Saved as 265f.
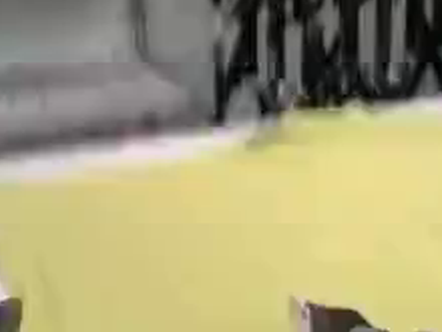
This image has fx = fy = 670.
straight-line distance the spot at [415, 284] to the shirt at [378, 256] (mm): 36
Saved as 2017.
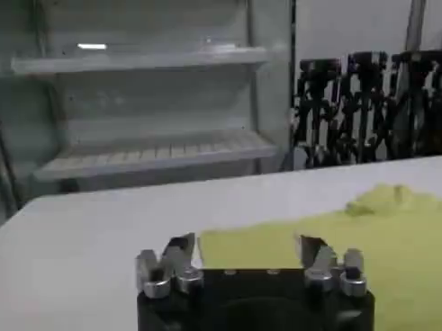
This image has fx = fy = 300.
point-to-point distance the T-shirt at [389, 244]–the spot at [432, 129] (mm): 1274
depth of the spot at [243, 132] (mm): 1447
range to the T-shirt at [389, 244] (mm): 410
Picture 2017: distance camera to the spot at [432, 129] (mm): 1384
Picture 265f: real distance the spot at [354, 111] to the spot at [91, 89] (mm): 546
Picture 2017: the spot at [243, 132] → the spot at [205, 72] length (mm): 339
